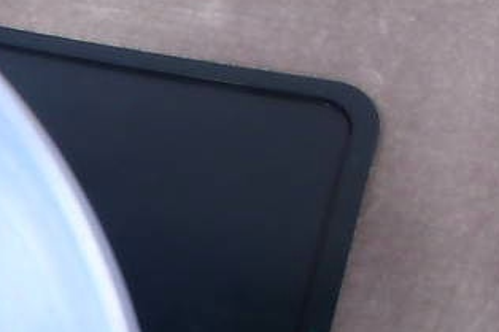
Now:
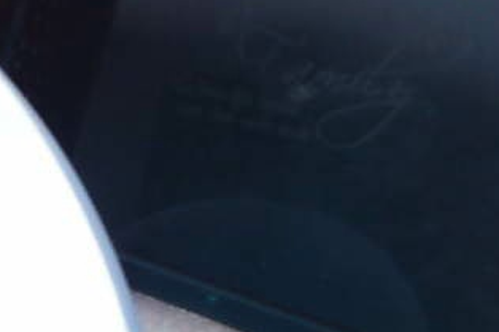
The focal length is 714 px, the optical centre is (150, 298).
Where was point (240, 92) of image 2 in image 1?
hidden
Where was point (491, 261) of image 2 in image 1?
[202, 299]
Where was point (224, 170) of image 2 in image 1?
hidden
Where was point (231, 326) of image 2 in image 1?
out of view
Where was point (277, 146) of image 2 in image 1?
hidden
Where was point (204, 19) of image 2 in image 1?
hidden
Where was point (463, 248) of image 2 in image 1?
[186, 292]
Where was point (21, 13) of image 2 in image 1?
out of view
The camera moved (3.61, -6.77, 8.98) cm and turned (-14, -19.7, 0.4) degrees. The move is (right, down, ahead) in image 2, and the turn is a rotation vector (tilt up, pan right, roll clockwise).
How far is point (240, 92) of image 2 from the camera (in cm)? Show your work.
In image 1: hidden, so can't triangulate
Depth ≈ 24.8 cm
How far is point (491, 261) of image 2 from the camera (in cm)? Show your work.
In image 1: (202, 299)
Lens distortion: small
Without the rotation = (202, 299) rotated by (14, 19.7, -0.4) degrees = (473, 110)
Disparity in y = 110 - 261 = -151 px
Pixels from centre = 110 - 298 = -188 px
Depth = (focal length * move down - pixels from centre * move ahead) / disparity = (714 * (-6.77) - (-188) * 8.98) / (-151) = (-4833.78 - (-1688.24)) / (-151) = -3145.54 / (-151) = 20.8 cm
